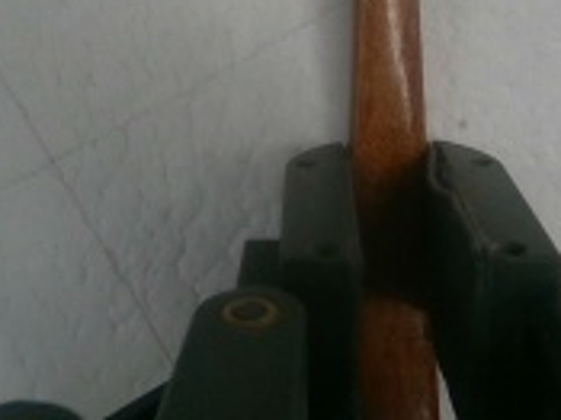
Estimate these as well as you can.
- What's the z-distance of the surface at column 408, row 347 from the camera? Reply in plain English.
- The estimated depth of the surface at column 408, row 347 from the camera is 9 centimetres.
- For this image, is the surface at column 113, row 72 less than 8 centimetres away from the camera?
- nope
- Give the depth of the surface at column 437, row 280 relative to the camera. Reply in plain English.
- The surface at column 437, row 280 sits 8 centimetres from the camera.
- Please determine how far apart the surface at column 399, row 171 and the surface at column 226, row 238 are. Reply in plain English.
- The 3D distance between the surface at column 399, row 171 and the surface at column 226, row 238 comes to 3 centimetres.
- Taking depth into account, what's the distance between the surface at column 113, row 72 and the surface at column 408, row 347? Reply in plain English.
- A straight line from the surface at column 113, row 72 to the surface at column 408, row 347 would be 6 centimetres long.
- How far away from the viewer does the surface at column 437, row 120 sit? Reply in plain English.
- From the viewpoint of this photo, the surface at column 437, row 120 is 10 centimetres away.
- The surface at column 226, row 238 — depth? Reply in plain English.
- The distance between the lens and the surface at column 226, row 238 is 11 centimetres.
